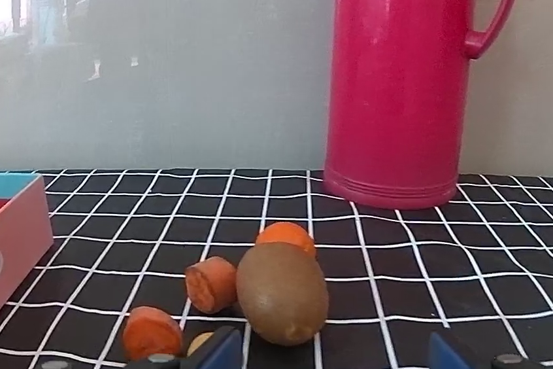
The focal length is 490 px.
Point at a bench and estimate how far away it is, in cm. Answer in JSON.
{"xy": [544, 275], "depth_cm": 33.4}
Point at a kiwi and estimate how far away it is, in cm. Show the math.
Position in the image: (283, 294)
Opposite edges: (238, 298), (327, 289)
Size in pixels = sqrt((327 - 238)^2 + (298 - 289)^2) = 89 px
Physical size: about 4.6 cm
Depth = focal length * physical size / size in pixels = 490 * 4.6 / 89 = 25.3 cm
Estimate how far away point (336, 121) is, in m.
0.44
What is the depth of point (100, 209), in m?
0.40
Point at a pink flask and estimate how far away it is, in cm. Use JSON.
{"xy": [399, 5], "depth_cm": 37.3}
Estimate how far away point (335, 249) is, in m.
0.36
